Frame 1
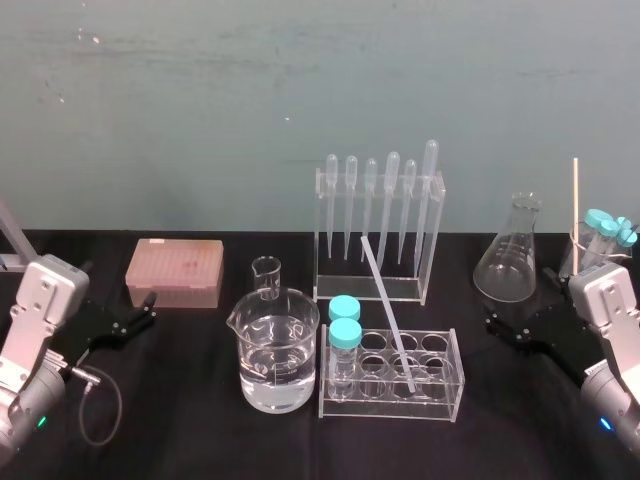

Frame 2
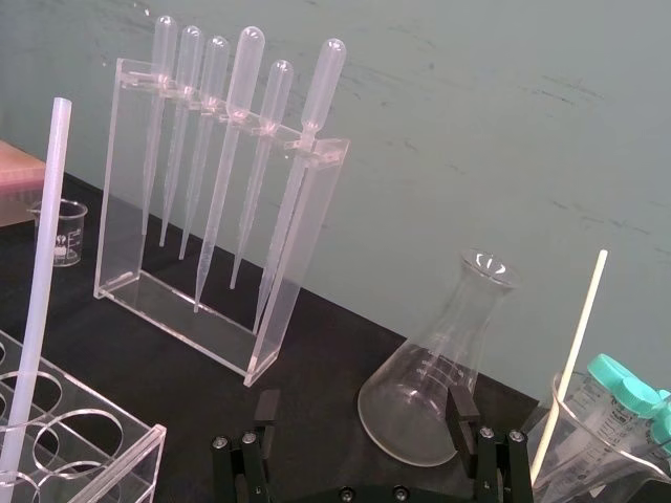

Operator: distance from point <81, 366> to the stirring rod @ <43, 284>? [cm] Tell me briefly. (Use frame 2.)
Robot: I get 11.8 cm.
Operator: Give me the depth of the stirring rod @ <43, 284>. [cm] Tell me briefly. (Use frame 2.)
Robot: Around 18.4 cm.
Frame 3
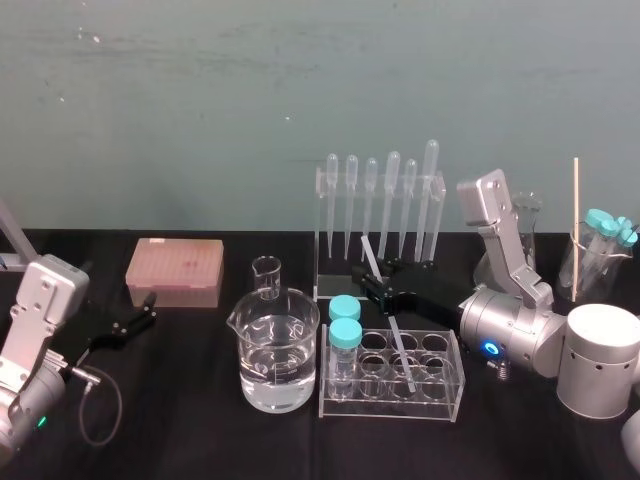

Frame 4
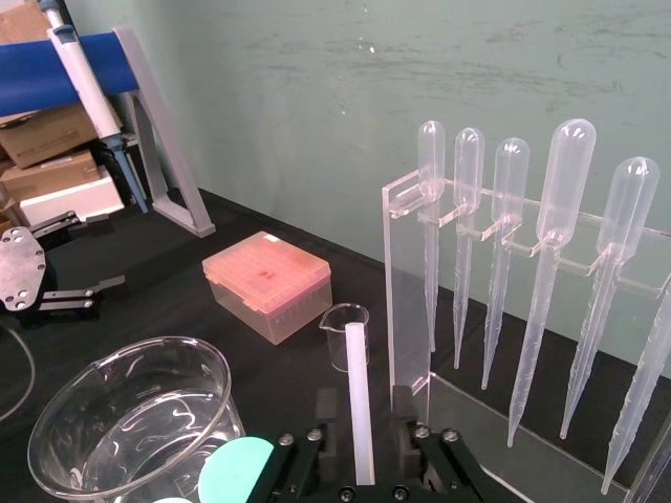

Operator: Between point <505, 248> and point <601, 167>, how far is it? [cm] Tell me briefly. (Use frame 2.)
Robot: roughly 16.5 cm
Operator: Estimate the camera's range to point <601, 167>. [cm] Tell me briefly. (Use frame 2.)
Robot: It's roughly 54.8 cm from the lens.
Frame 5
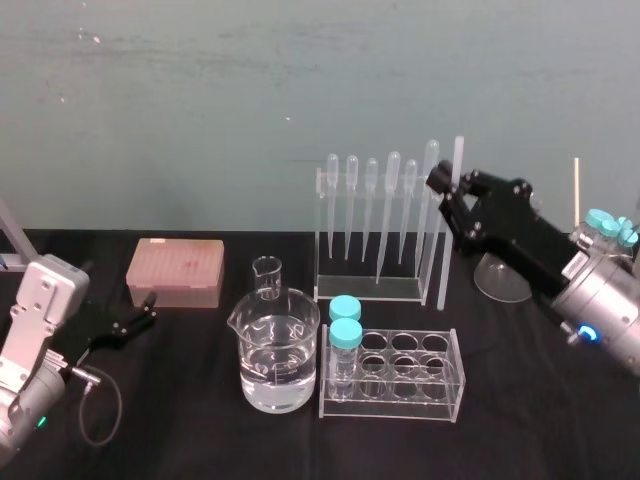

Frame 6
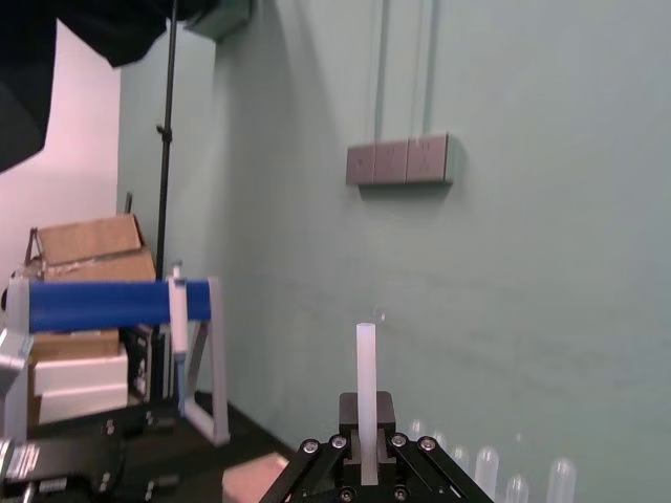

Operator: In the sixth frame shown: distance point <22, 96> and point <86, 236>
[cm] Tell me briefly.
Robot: Close to 69.9 cm.
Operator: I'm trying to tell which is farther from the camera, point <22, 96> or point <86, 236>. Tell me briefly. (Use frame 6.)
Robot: Point <86, 236>, I'd say.
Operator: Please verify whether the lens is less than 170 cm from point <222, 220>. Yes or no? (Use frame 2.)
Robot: Yes
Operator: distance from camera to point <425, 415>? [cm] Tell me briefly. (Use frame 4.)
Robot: Approximately 31.1 cm.
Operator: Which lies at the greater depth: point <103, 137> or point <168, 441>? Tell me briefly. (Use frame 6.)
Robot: Point <103, 137> is deeper.
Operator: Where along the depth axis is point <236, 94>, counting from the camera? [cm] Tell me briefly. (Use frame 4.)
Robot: Roughly 101.2 cm from the viewpoint.
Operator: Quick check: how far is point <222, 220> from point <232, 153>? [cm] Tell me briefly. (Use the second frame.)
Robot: That's roughly 45.8 cm.
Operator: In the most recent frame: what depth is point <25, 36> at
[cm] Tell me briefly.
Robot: 105.1 cm, roughly.
